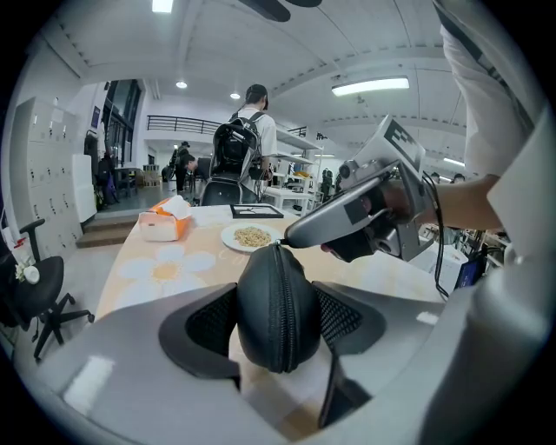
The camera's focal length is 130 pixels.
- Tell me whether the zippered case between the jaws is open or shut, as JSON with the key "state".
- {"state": "shut"}
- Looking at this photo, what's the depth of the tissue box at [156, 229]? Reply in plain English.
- 232 mm from the camera.
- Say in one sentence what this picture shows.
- A fisheye view from a gripper shows a dark zippered case between its jaws above a flower-patterned table, with another gripper-like device and a person wearing a backpack beyond.
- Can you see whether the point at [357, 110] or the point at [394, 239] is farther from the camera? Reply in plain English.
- the point at [357, 110]
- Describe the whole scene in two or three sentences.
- A light-coloured table with a flower pattern stands in a large, bright indoor space, holding a tissue box, a plate of small pale pieces and a dark-framed flat item. Grey lockers and a black office chair are on the left, while a person in a cap and black backpack stands past the table. An arm on the right reaches in with a grey gripper-like device, and more people and shelves are visible in the background.
